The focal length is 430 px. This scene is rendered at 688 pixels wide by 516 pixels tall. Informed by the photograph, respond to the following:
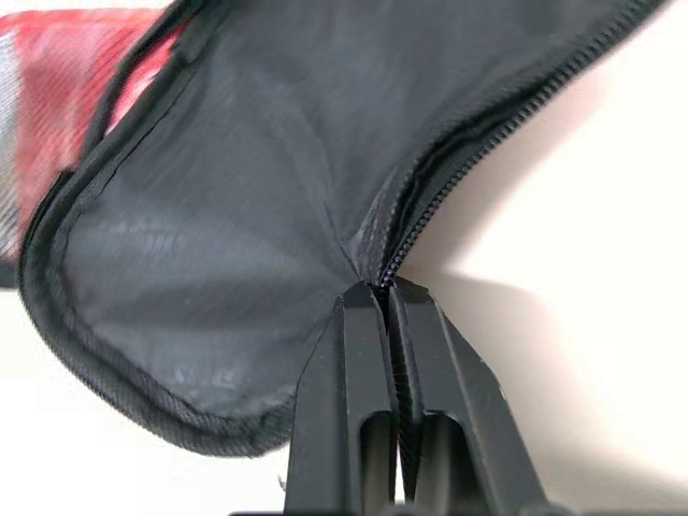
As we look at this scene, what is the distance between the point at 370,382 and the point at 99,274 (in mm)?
121

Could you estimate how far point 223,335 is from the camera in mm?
121

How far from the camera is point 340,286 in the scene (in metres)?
0.106

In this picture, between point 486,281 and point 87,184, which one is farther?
point 87,184

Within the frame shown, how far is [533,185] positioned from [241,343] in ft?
0.289

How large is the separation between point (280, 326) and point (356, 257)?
29 millimetres

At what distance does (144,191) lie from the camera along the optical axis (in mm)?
148

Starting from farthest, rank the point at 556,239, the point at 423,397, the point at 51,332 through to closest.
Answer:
1. the point at 51,332
2. the point at 556,239
3. the point at 423,397

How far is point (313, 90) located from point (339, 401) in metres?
0.097

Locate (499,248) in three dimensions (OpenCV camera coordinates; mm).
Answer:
(41, -2, 106)

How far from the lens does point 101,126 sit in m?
0.163

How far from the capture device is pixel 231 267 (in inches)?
4.93

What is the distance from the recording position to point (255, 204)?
0.422ft

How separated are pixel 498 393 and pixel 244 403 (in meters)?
0.071

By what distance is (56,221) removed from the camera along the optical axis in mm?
159

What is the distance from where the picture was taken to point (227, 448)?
107 mm

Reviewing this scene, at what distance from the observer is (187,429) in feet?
0.375

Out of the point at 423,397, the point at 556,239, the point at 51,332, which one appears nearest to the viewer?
the point at 423,397

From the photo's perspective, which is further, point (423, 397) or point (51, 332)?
point (51, 332)

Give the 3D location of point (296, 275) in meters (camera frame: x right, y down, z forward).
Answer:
(-0.012, 0.005, 0.116)

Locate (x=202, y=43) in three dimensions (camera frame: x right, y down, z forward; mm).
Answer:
(-49, -76, 149)

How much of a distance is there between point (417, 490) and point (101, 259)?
130 millimetres
